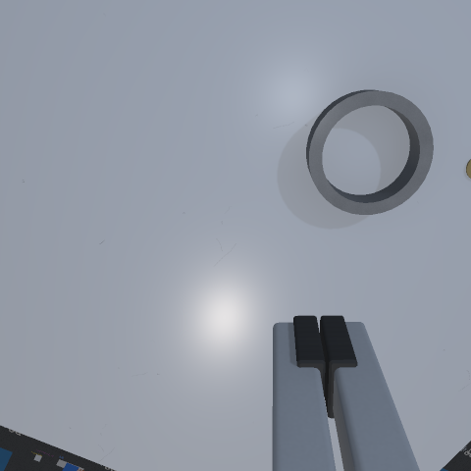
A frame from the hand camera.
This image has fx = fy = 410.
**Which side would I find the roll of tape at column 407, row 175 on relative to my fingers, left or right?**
right

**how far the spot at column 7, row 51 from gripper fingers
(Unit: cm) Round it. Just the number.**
34

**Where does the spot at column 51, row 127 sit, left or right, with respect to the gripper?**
left

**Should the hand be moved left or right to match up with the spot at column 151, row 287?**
left

